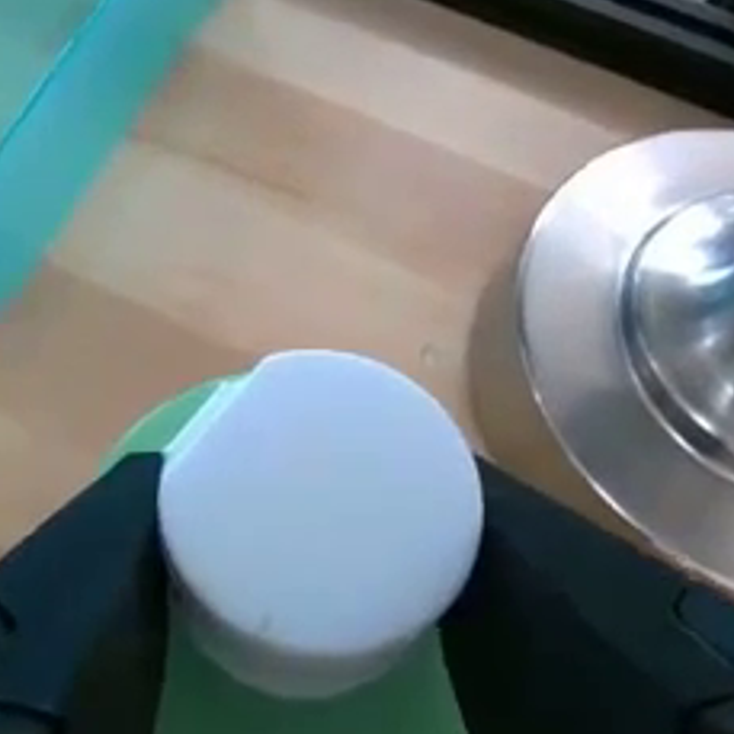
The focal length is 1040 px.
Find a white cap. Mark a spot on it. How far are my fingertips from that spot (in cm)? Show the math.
Where the fingertips would meet: pixel (317, 503), depth ≈ 10.9 cm
White cap: pixel (325, 492), depth ≈ 8.8 cm
Ahead = object depth - fingertip depth = 8.8 - 10.9 = -2.1 cm
Right of the fingertips ≈ -0.1 cm
Down from the fingertips ≈ -0.4 cm
Straight-line distance = √(ahead² + right² + down²) = √((-2.1)² + (-0.1)² + (-0.4)²) = 2.1 cm
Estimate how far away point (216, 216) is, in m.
0.29
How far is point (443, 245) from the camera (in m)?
0.29
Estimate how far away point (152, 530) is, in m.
0.09
